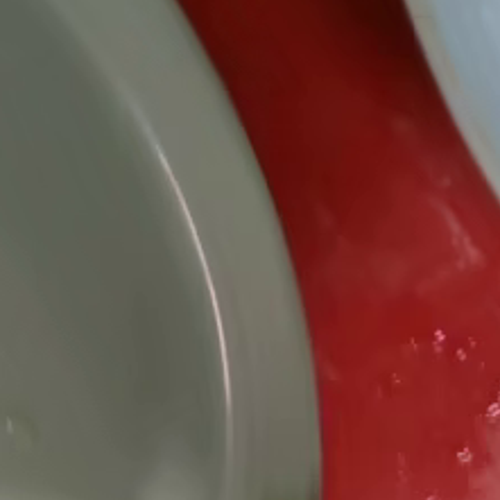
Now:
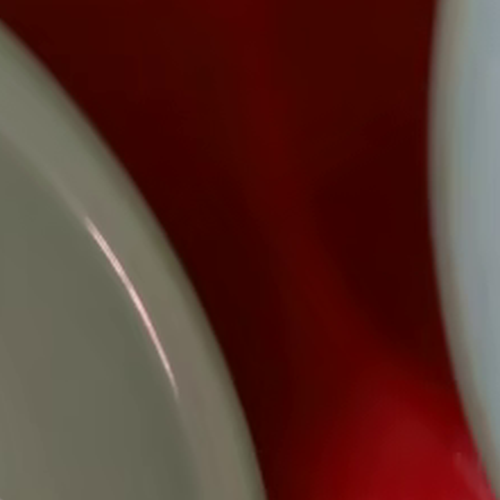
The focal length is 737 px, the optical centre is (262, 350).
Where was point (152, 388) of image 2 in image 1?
[58, 73]
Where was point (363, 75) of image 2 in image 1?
out of view
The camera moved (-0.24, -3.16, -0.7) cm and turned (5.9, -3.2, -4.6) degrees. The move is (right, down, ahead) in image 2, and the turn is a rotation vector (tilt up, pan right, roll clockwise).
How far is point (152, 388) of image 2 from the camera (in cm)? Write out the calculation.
Same point in image 1: (58, 73)
Lens distortion: small
Corrected for the turn = (58, 73) rotated by (-5.9, 3.2, 4.6) degrees = (126, 147)
Disparity in y = 147 − 388 = -241 px
Pixels from centre = 147 − 350 = -203 px
Depth = (focal length × move down − pixels from centre × move ahead) / disparity = (737 × (-3.16) − (-203) × (-0.7)) / (-241) = (-2328.92 − 142.1) / (-241) = -2471.02 / (-241) = 10.3 cm
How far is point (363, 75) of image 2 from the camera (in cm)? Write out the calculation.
Same point in image 1: out of view, so can't triangulate
Depth by eye ≈ 9.2 cm
